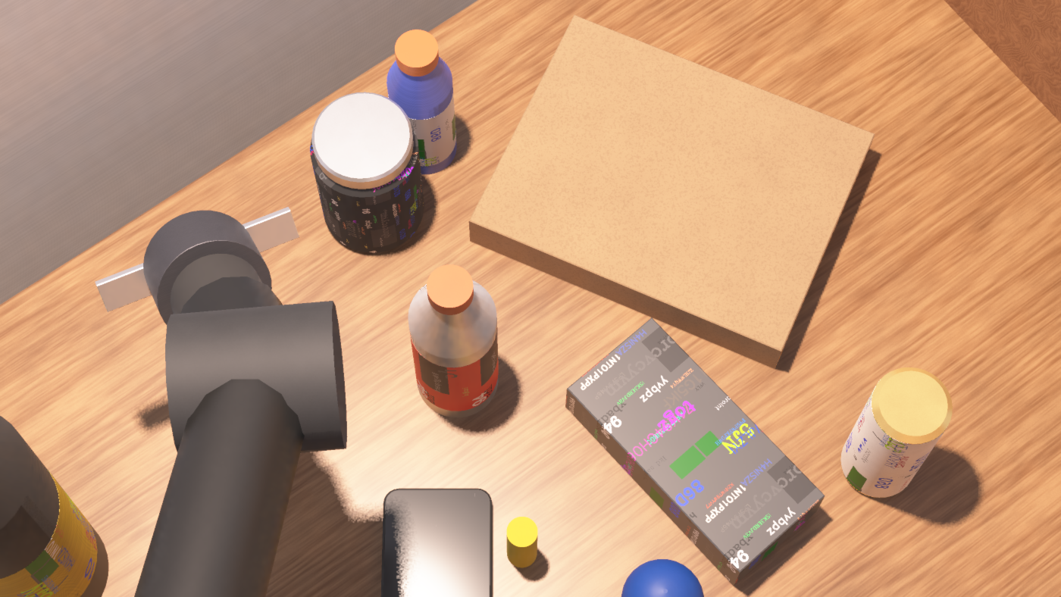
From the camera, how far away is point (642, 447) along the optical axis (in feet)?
4.323

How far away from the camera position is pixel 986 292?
1409 mm

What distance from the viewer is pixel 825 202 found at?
1.393 metres

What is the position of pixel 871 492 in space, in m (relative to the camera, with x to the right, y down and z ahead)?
(0.241, 0.137, 1.336)

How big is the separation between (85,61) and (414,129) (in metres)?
0.255

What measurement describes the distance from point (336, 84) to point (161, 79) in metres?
0.228

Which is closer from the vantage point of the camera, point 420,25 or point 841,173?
point 841,173

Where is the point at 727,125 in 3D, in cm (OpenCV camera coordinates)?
(14.8, -13.0, 141.7)

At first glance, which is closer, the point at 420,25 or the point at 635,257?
the point at 635,257

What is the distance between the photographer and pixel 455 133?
4.693ft

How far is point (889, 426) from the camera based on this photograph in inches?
48.35

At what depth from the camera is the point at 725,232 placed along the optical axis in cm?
138.3

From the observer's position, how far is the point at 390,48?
1697mm

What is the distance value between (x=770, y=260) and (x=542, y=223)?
0.168m

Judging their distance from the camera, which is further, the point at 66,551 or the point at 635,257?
the point at 635,257

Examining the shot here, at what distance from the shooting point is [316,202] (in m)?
1.432

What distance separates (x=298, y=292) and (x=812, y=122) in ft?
1.330
